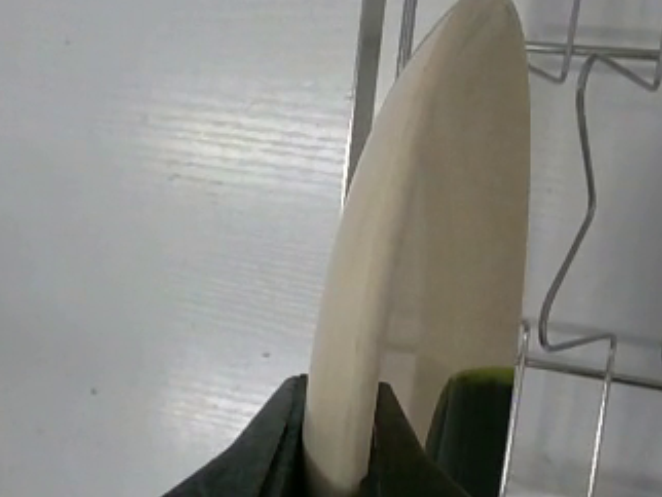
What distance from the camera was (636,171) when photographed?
28.7 centimetres

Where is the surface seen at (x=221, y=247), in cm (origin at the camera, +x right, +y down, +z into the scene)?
(-4.8, 0.0, 35.5)

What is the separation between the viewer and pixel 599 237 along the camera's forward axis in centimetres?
29.3

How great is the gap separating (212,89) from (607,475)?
226 millimetres

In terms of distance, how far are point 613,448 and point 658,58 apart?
142 mm

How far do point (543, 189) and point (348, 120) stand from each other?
0.084 m

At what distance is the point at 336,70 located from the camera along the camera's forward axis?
0.333 meters

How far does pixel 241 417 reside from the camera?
1.164ft

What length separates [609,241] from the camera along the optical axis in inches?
11.47

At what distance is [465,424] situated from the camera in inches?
7.33

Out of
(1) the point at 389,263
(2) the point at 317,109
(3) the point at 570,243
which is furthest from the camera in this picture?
(2) the point at 317,109

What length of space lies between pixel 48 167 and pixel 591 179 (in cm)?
24.8

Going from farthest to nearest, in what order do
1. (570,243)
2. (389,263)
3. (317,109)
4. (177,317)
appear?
(177,317) > (317,109) > (570,243) > (389,263)

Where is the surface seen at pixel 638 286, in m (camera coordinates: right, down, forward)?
(0.111, 0.014, 0.288)

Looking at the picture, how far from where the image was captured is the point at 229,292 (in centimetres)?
35.5

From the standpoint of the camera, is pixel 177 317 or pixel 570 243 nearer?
pixel 570 243

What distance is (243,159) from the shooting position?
35.0 cm

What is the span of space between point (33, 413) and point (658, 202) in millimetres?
304

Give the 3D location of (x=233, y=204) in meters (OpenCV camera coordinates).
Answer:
(-0.042, -0.019, 0.352)

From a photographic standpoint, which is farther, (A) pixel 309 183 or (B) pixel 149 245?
(B) pixel 149 245

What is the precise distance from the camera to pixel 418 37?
1.047ft

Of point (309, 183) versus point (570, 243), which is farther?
point (309, 183)

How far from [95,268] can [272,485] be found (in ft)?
0.998
